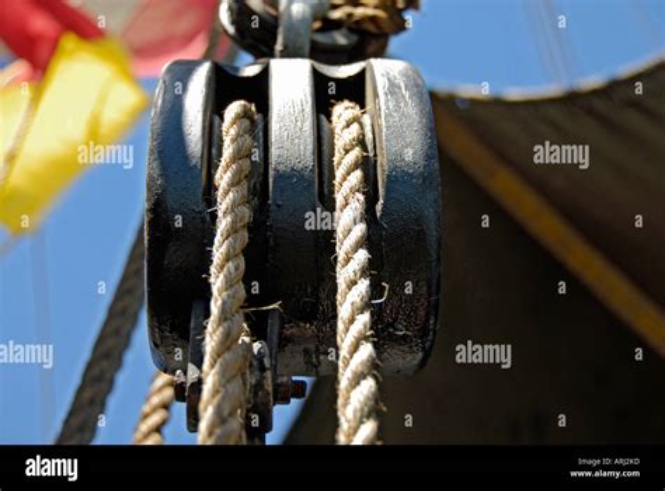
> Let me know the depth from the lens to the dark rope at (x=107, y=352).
~54.1 in.
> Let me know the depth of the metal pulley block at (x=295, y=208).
~35.7 in.
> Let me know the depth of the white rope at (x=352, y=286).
~33.4 in.
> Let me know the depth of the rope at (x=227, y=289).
~33.0 in.
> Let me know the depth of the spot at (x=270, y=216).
~35.8 in.
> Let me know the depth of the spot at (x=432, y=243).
~35.7 in.
